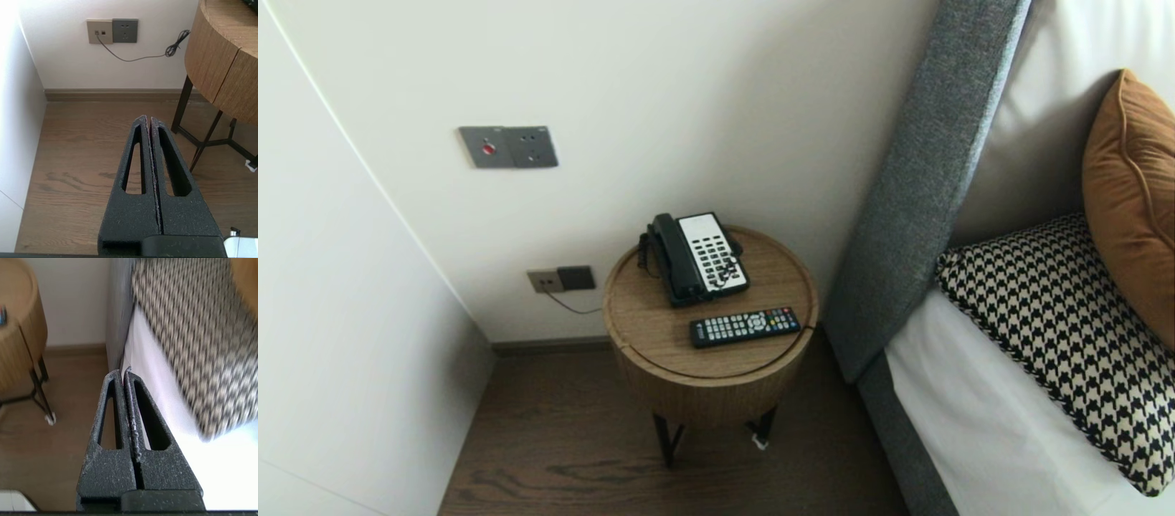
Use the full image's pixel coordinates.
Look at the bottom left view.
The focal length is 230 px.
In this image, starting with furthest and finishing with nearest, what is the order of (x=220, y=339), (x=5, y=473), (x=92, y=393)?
(x=92, y=393), (x=5, y=473), (x=220, y=339)

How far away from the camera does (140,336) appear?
550 millimetres

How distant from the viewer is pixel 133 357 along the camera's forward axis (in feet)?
1.92

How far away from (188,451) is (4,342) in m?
0.43

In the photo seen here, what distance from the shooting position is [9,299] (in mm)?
549

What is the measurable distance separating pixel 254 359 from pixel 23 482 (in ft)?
2.71

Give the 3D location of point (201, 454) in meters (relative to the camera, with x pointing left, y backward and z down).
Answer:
(-0.116, -0.386, 0.109)

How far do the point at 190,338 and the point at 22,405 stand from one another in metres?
0.83

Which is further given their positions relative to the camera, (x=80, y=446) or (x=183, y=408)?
(x=80, y=446)

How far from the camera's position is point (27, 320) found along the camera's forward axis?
0.53 metres

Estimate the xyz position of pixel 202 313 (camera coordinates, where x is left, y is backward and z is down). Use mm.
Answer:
(-139, -462, -141)

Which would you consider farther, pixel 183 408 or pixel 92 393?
pixel 92 393

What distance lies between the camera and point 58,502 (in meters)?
0.80

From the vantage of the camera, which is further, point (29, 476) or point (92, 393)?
point (92, 393)

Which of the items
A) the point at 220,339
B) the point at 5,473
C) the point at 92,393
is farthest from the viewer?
the point at 92,393

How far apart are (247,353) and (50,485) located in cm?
76.2

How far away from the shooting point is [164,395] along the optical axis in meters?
0.46

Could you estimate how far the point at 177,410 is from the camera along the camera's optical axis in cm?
43.9

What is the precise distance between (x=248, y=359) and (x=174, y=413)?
152 mm

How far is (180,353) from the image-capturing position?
452 millimetres

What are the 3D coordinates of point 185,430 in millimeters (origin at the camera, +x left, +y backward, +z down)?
(-97, -417, 76)

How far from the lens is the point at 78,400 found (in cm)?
104.2

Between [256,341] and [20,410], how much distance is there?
2.991 ft
